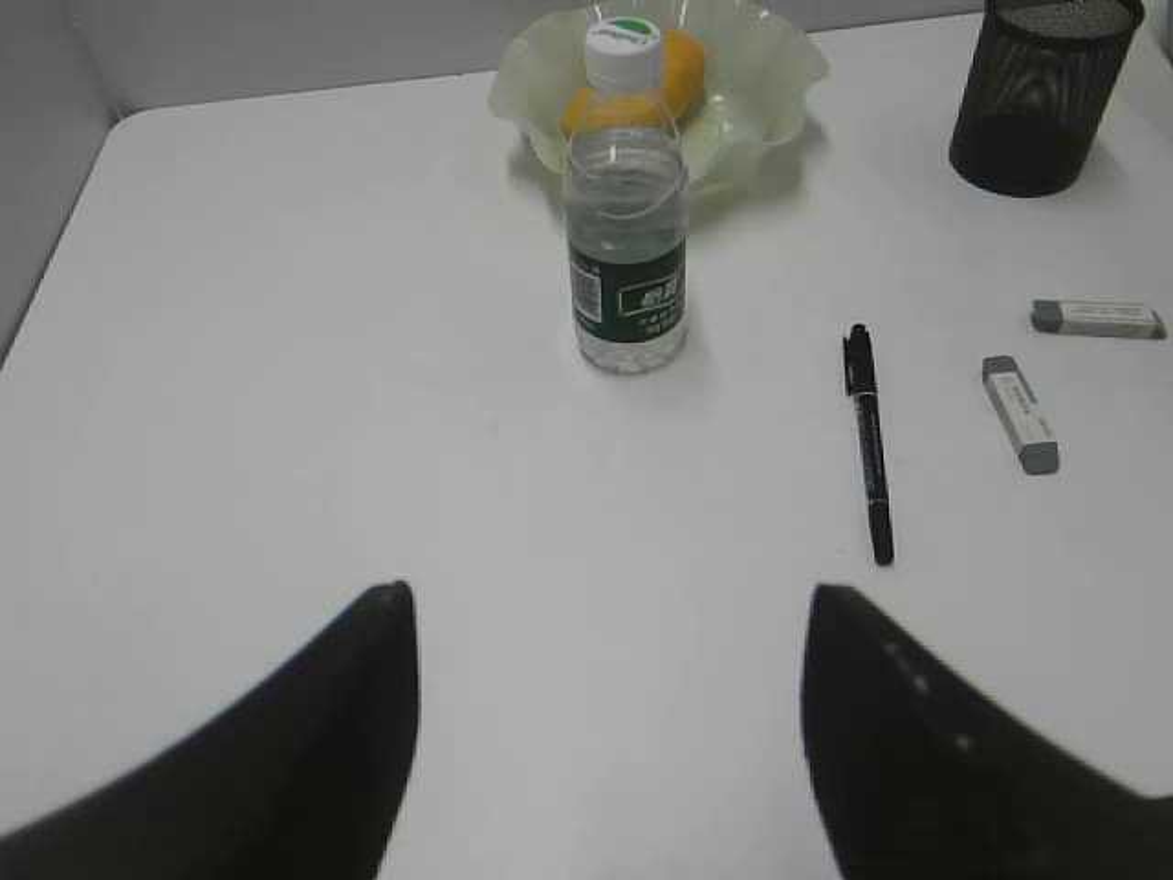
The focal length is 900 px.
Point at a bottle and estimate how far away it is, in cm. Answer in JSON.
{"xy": [625, 184], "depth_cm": 39.8}
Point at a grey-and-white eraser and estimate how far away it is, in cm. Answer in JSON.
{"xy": [1032, 439], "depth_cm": 42.0}
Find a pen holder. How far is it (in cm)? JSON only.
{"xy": [1049, 55], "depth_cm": 48.4}
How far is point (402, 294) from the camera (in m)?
0.532
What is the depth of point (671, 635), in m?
0.377
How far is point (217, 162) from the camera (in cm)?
63.5
